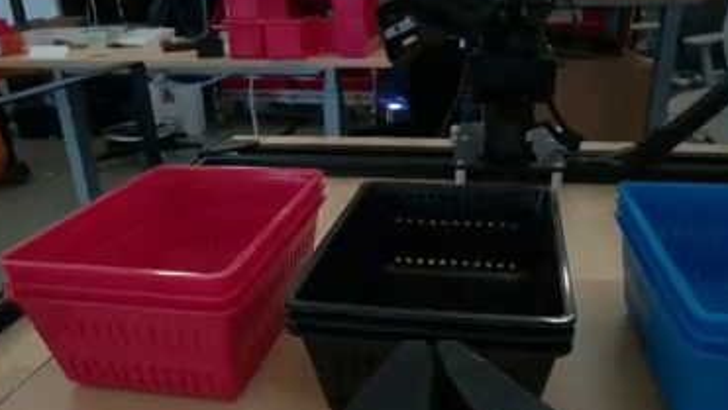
Question: What is the true 3D distance from the spot at pixel column 238, row 50 to the spot at pixel column 507, row 263? Tell me briefly.
Answer: approx 7.0 feet

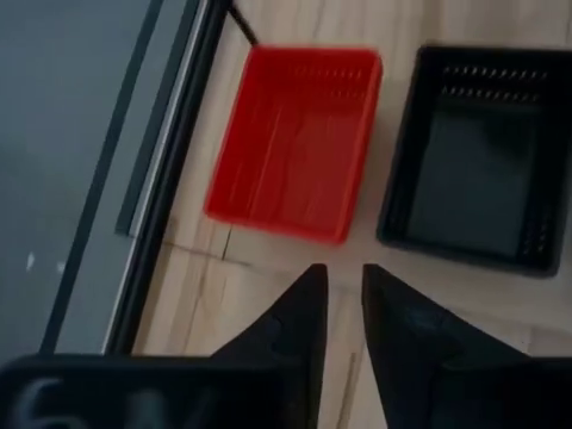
Question: What is the true 3D distance from the spot at pixel column 250, row 105 to the spot at pixel column 137, row 347? Tell me briefly.
Answer: approx 1.0 feet

